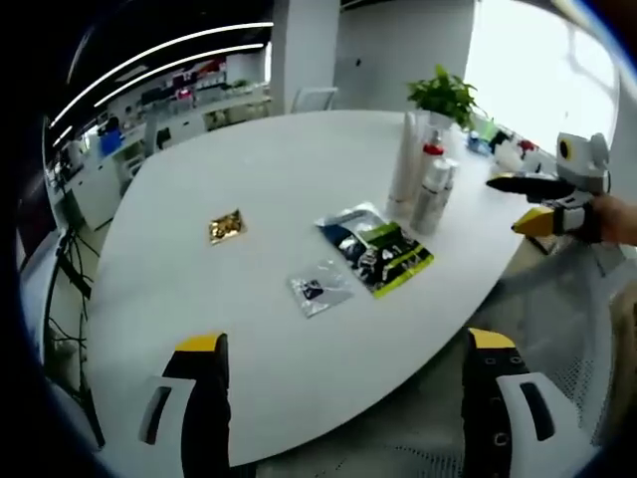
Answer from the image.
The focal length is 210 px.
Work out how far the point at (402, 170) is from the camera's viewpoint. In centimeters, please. 30.4 centimeters.
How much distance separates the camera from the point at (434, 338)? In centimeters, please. 21.1 centimeters.
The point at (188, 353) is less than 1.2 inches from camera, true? No.
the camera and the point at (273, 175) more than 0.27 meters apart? Yes.
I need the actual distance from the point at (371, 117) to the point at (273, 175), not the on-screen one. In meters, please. 0.882 meters.
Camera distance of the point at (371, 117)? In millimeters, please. 1033 millimeters.
